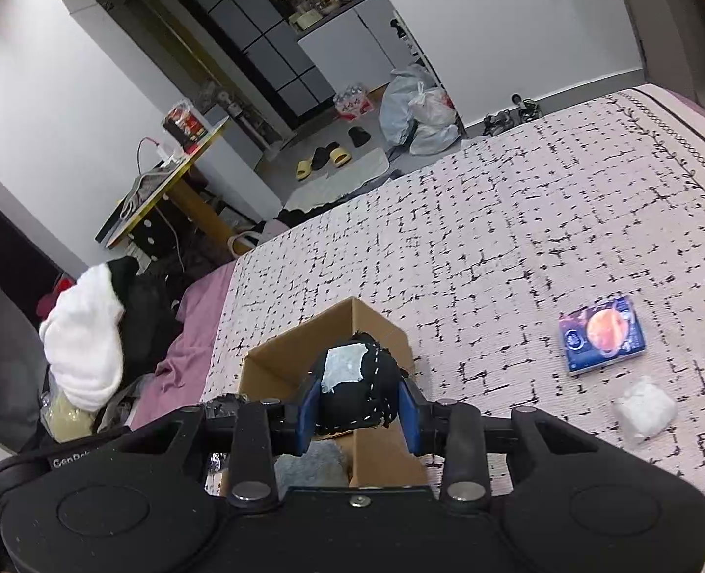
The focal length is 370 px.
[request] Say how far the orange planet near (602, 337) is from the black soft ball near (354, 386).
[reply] 9 inches
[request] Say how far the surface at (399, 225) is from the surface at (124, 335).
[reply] 26 inches
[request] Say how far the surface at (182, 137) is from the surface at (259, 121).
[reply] 95 inches
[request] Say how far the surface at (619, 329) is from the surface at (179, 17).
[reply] 145 inches
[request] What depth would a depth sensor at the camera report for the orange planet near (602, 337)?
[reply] 10 inches
